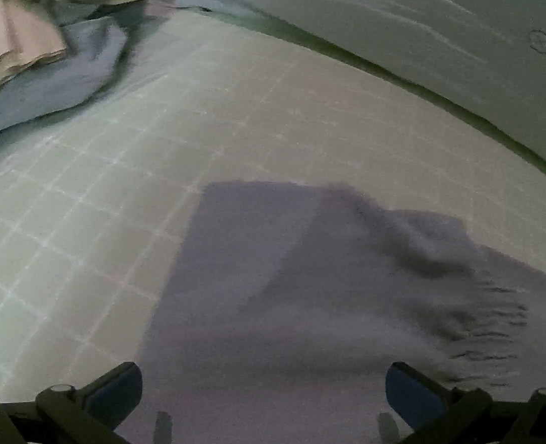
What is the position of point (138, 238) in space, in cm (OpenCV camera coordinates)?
(-9.9, 1.1, 26.3)

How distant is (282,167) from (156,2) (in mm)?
414

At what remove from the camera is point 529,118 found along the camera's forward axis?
0.351 metres

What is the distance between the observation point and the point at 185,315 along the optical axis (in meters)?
0.225

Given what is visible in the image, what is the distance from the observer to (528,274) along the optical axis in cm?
30.4

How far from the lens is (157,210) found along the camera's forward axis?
0.916 feet

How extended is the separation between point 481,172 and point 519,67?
0.133 metres

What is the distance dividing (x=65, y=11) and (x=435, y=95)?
1.539 feet

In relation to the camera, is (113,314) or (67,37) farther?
(67,37)

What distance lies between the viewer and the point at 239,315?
22.7 cm

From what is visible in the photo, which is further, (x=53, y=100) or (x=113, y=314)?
(x=53, y=100)

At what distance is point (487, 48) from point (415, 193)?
18.8 cm

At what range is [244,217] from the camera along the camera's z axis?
0.273 metres

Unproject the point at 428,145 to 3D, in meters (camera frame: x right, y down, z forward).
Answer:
(0.173, -0.089, 0.386)

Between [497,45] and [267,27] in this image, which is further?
[267,27]

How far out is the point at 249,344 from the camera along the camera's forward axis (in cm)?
21.9

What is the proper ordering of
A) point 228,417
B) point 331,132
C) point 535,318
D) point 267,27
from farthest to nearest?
point 267,27 → point 331,132 → point 535,318 → point 228,417

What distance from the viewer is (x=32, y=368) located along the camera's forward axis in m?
0.193

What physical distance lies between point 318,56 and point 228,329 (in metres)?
0.381

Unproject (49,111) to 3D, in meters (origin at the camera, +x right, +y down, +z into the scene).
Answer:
(-0.217, -0.117, 0.311)

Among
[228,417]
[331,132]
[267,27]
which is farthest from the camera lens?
[267,27]

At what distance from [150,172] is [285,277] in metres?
0.148

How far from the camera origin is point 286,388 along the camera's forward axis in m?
0.208
